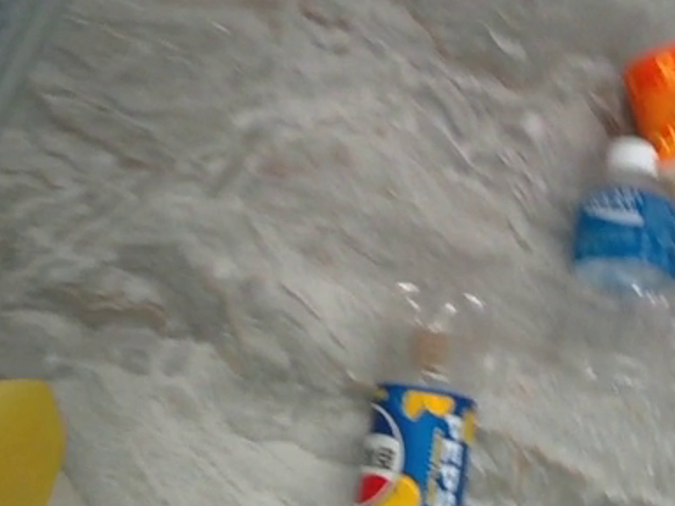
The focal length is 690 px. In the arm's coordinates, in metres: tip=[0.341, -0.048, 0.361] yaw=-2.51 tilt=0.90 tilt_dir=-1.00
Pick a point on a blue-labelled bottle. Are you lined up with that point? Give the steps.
Blue-labelled bottle: pixel (630, 229)
Going straight down, the gripper lands at: (353, 479)
Error right in the picture ≈ 0.158 m
Error up in the picture ≈ 0.133 m
Picture right, in the arm's axes = (cos(yaw), sin(yaw)) = (cos(-2.51), sin(-2.51)) = (-0.807, -0.590)
Picture up, in the arm's axes = (-sin(yaw), cos(yaw)) = (0.590, -0.807)
Move = error right × picture right + error up × picture up = 0.158 × (-0.807, -0.590) + 0.133 × (0.590, -0.807) = (-0.049, -0.201) m
Goal = tip + move = (0.341, -0.048) + (-0.049, -0.201) = (0.292, -0.249) m
Distance to move = √((-0.049)² + (-0.201)²) = 0.207 m
Lined up (within 0.02 m)? 0.207 ≥ 0.02, so no
